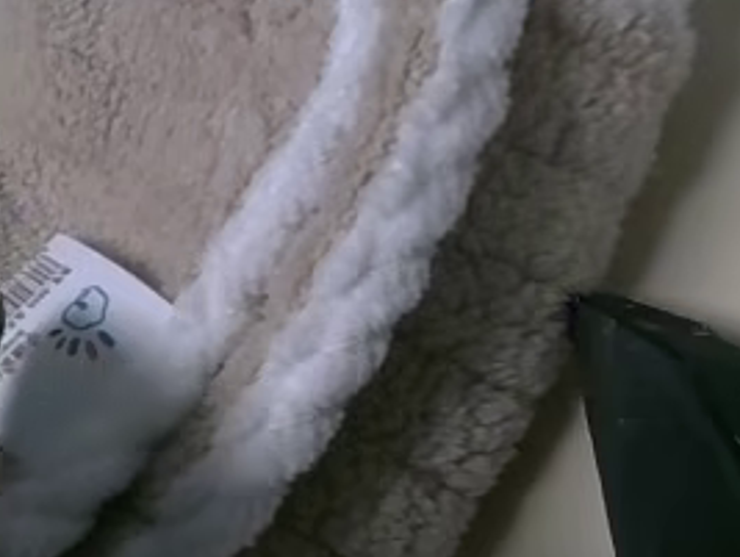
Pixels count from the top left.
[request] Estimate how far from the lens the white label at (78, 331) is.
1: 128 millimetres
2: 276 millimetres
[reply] 1
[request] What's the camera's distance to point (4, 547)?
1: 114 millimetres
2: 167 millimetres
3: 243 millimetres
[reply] 1
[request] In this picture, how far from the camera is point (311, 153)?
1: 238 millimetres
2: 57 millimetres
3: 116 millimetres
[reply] 3
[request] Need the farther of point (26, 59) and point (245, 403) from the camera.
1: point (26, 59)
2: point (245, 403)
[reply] 1
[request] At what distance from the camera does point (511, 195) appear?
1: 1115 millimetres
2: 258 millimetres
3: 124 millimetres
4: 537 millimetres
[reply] 3
